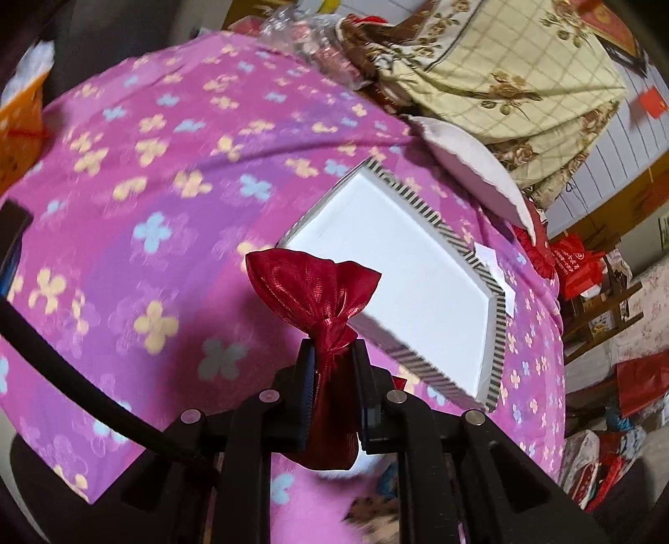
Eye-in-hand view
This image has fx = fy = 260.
> i need the depth for the point at column 392, row 225
Report lengths in cm. Leave out the unit.
35.5
> What is the depth value of the point at column 215, row 234, in cm? Leave out the unit.
22.5
> Depth of the point at column 437, row 416 from the viewer, in cm? Leave out the unit.
7.0
> How much further from the lens than the point at column 348, row 341 is the point at column 489, row 201, in cm? Leave out the unit.
42.3
